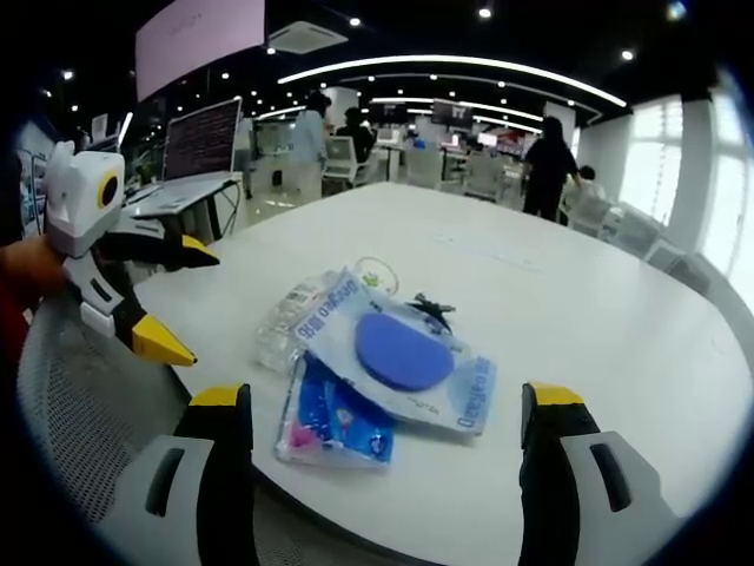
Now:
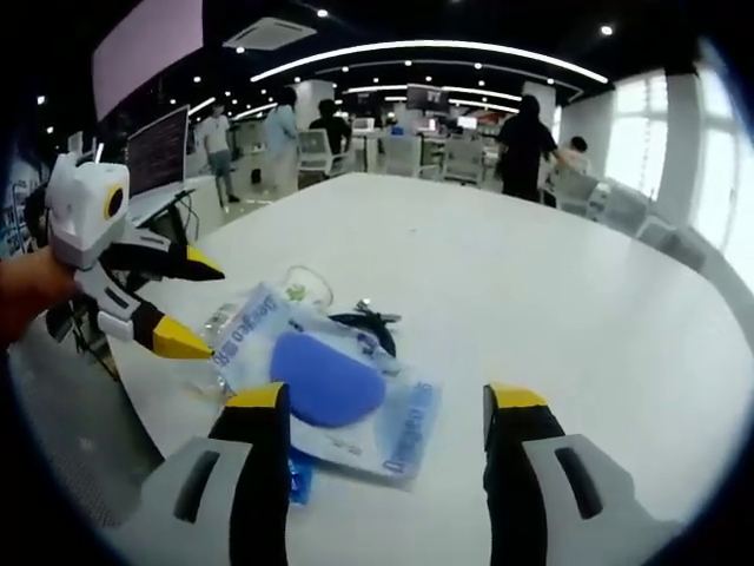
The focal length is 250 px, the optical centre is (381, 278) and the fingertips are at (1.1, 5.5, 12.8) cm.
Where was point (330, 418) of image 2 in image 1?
[411, 382]
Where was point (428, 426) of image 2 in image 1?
[489, 391]
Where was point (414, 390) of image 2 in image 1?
[476, 363]
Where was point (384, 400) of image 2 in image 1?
[453, 370]
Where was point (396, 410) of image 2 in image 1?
[464, 378]
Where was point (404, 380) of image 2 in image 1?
[467, 355]
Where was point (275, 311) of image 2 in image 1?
[356, 293]
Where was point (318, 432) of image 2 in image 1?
[402, 395]
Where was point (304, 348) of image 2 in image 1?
[385, 325]
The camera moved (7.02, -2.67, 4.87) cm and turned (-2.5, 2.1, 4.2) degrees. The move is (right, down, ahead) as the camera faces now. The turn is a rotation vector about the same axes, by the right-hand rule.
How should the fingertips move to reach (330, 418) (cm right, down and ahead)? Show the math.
Match in image 1: (411, 382)
Lens distortion: too large to triangulate
Estimated depth ≈ 17.8 cm
Right of the camera ≈ -4.2 cm
Down from the camera ≈ 11.4 cm
Offset = (right, down, depth) − fingertips = (-4.2, 11.4, 17.8) − (1.1, 5.5, 12.8) = (-5.3, 5.9, 5.0) cm
Would the fingertips close on that exact spot? no
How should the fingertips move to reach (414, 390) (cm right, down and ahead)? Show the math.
Match in image 1: (476, 363)
Lens distortion: too large to triangulate
Estimated depth ≈ 20.3 cm
Right of the camera ≈ 2.8 cm
Down from the camera ≈ 9.9 cm
Offset = (right, down, depth) − fingertips = (2.8, 9.9, 20.3) − (1.1, 5.5, 12.8) = (1.7, 4.4, 7.5) cm
Would the fingertips close on that exact spot? no
